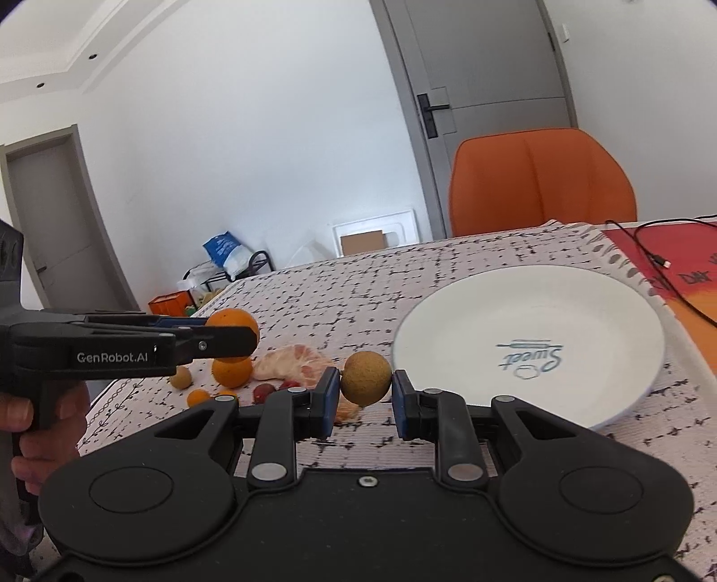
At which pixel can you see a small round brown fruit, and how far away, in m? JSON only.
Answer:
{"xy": [366, 378], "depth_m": 0.126}

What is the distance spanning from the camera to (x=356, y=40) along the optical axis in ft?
4.434

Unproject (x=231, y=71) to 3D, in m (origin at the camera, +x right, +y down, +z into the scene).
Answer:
(-0.805, -1.320, 1.527)

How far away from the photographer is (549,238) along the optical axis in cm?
42.0

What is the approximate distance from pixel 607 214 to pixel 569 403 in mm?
656

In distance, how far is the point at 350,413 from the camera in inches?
9.40

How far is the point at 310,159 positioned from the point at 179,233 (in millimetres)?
1153

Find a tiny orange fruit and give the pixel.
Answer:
(198, 396)

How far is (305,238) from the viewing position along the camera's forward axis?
76.44 inches

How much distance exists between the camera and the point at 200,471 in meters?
0.052

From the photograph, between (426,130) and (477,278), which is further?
(426,130)

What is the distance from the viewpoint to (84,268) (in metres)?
1.894

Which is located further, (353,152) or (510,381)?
(353,152)

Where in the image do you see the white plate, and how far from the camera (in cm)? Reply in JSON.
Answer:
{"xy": [493, 305], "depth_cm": 29.3}

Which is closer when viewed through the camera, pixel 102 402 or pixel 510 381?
pixel 510 381

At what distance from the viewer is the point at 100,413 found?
312 millimetres

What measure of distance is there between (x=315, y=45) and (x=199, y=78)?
792mm

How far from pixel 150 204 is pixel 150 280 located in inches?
26.59

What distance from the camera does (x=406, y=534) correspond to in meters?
0.042

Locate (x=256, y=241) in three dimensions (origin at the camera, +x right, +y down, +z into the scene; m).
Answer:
(-0.703, -0.339, 2.023)
